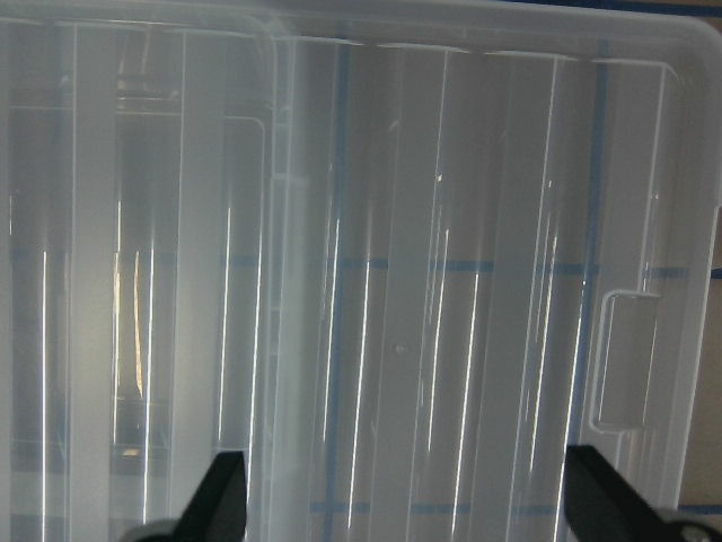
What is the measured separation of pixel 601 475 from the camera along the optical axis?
13.2 centimetres

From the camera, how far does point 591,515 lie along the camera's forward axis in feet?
0.429

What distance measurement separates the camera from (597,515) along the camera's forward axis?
0.126 metres

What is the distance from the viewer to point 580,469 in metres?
0.139
